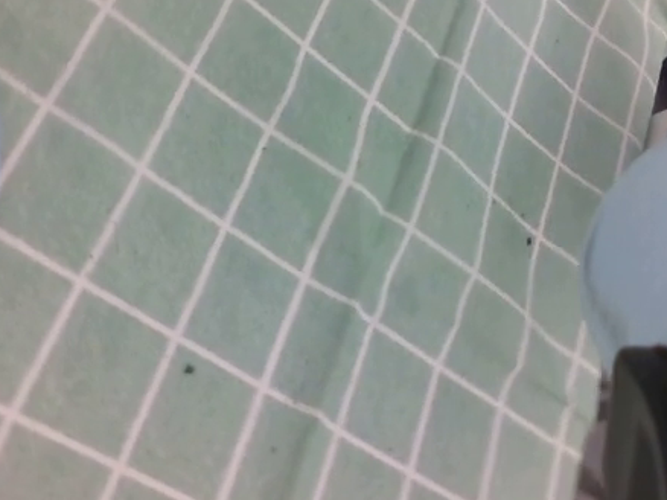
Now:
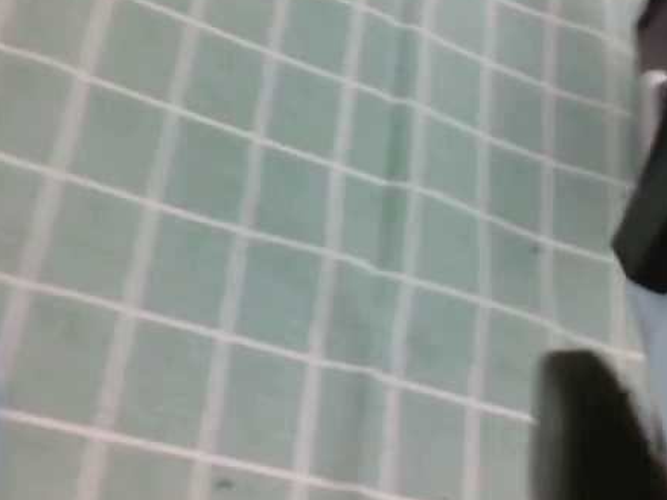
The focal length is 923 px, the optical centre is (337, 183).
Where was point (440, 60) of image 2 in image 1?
[488, 33]
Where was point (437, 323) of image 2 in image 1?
[425, 281]
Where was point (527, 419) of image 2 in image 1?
[483, 397]
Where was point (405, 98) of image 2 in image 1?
[449, 57]
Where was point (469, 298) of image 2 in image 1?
[462, 265]
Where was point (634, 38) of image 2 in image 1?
[658, 77]
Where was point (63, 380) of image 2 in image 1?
[61, 214]
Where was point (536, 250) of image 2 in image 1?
[530, 242]
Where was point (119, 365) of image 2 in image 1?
[119, 218]
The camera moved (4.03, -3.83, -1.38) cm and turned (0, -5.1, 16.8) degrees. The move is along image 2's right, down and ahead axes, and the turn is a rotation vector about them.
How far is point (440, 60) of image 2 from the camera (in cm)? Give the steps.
In image 1: (488, 33)
Lens distortion: small
With the camera's turn undone = (488, 33) rotated by (0, 5.1, -16.8) degrees = (522, -19)
Parallax in x = 522 − 440 = 82 px
Pixels from centre = 522 − 337 = 185 px
Depth = (focal length × move right − pixels from centre × move ahead) ÷ parallax = (923 × 4.03 − 185 × (-1.38)) ÷ 82 = (3719.69 − (-255.3)) ÷ 82 = 3974.99 ÷ 82 = 48.5 cm
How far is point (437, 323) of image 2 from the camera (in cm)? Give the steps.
In image 1: (425, 281)
Lens distortion: small
With the camera's turn undone = (425, 281) rotated by (0, 5.1, -16.8) degrees = (533, 240)
Parallax in x = 533 − 437 = 96 px
Pixels from centre = 533 − 337 = 196 px
Depth = (focal length × move right − pixels from centre × move ahead) ÷ parallax = (923 × 4.03 − 196 × (-1.38)) ÷ 96 = (3719.69 − (-270.48)) ÷ 96 = 3990.17 ÷ 96 = 41.6 cm
